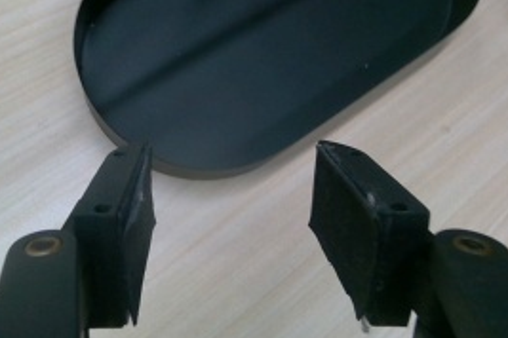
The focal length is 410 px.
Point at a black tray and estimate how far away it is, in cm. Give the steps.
Pixel: (252, 19)
Edges: (75, 48), (429, 48)
Span in pixels = 429 - 75 = 354 px
Actual span ≈ 24.1 cm
Depth = focal length × actual span / span in pixels = 410 × 24.1 / 354 = 27.9 cm
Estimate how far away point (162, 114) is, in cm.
25.4
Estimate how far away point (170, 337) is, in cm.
21.9
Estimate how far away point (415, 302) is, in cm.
7.4
